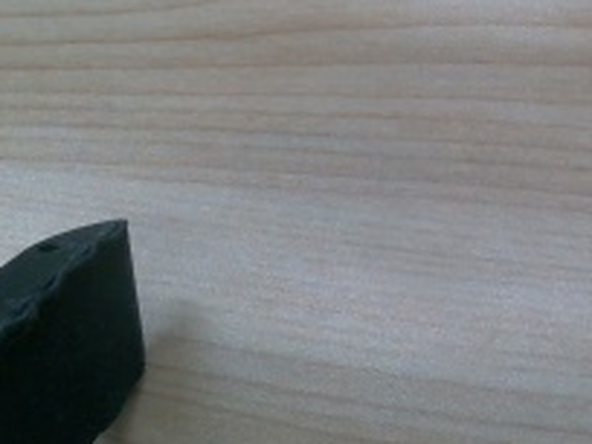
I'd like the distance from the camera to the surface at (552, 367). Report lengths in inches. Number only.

3.7

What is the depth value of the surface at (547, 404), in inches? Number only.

3.6

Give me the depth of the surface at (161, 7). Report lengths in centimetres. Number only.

13.5

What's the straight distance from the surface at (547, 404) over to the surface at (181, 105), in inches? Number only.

3.3

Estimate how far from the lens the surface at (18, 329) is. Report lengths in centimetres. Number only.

6.6

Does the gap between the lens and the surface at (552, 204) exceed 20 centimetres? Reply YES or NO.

NO.

